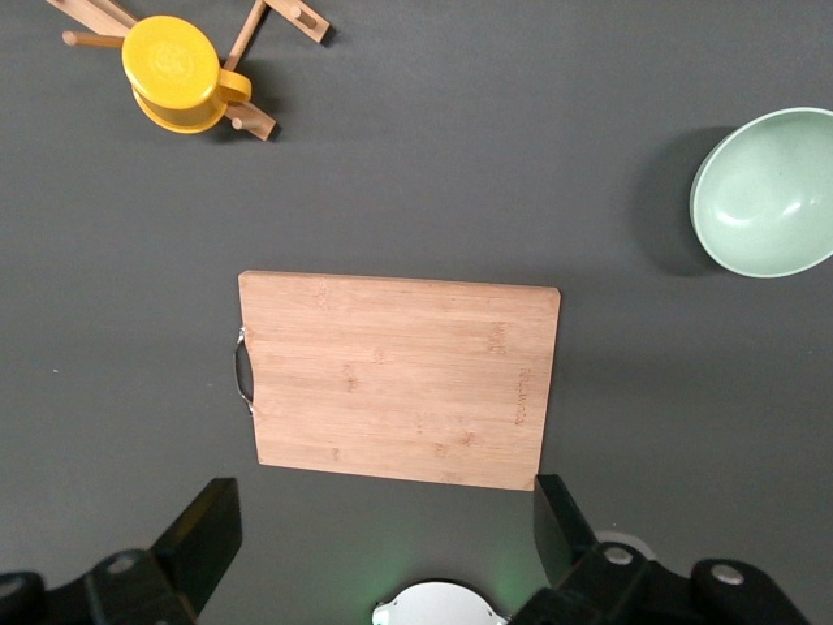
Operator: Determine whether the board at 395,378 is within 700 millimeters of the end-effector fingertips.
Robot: Yep
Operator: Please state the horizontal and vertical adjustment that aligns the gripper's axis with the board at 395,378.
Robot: Left: 18 millimeters, down: 36 millimeters
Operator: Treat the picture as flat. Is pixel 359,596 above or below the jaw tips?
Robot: Below
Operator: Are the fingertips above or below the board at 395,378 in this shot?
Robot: Below
